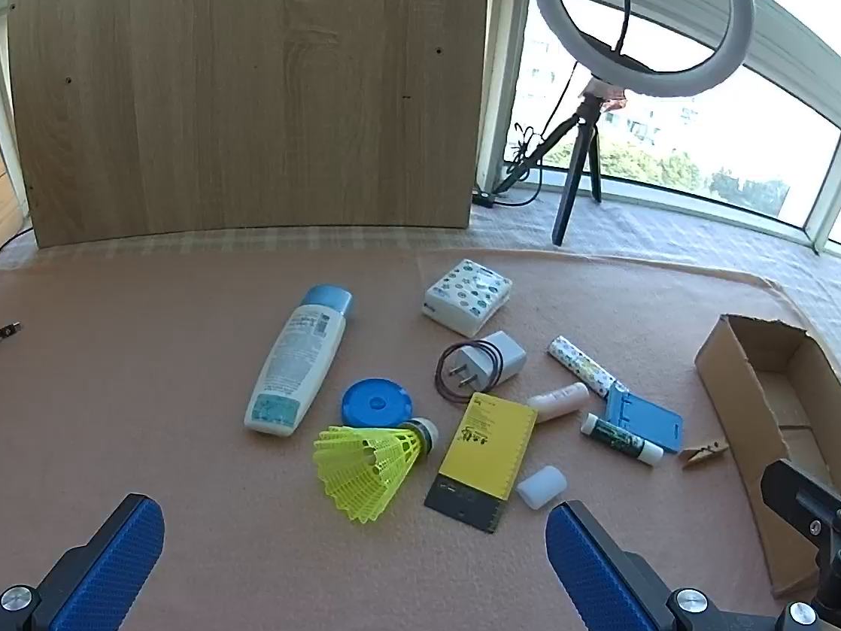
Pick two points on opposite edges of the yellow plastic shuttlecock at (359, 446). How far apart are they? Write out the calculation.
Actual size ~ 4.9 cm
Opposite edges: (335, 427), (402, 480)
Size in the image = sqrt((402 - 335)**2 + (480 - 427)**2) = 85 px
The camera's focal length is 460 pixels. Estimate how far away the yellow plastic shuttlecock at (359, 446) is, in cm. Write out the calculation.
Distance from the camera = focal length * actual size / size in the image = 460 * 4.9 / 85 = 26.5 cm
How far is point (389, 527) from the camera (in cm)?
27.2
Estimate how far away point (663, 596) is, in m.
0.063
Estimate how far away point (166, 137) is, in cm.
43.6
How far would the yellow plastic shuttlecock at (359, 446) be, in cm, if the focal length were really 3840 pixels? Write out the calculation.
Distance from the camera = focal length * actual size / size in the image = 3840 * 4.9 / 85 = 221.4 cm
